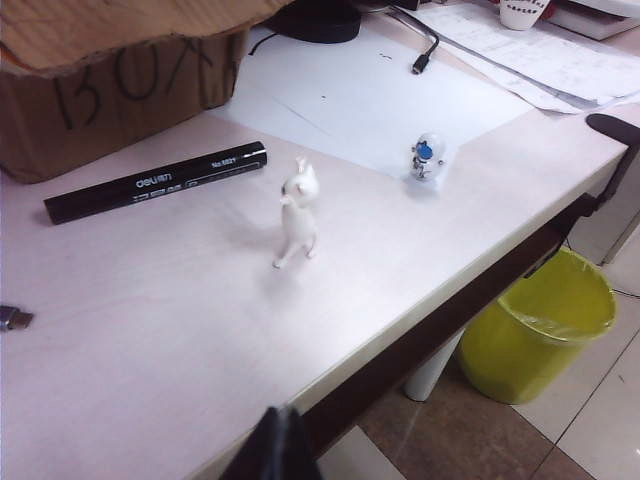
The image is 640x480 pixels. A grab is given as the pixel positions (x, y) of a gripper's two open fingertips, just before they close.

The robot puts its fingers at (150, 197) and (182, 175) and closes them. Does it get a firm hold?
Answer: No

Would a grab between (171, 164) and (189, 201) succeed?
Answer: Yes

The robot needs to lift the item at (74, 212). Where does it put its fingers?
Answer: [[194, 153], [245, 194]]

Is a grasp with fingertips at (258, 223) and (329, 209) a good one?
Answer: Yes

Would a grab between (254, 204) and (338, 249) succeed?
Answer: Yes

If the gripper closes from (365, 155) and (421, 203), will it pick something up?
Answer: No

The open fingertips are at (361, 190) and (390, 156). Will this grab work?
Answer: No

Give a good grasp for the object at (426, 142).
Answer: [[396, 155], [452, 179]]

